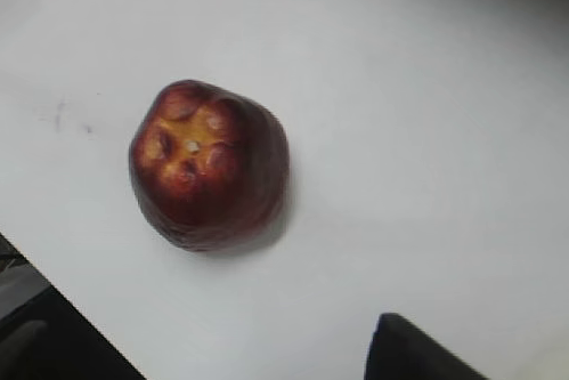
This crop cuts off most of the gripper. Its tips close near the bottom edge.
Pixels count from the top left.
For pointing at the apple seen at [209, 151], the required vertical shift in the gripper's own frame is up.
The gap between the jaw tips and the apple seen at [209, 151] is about 10 centimetres.
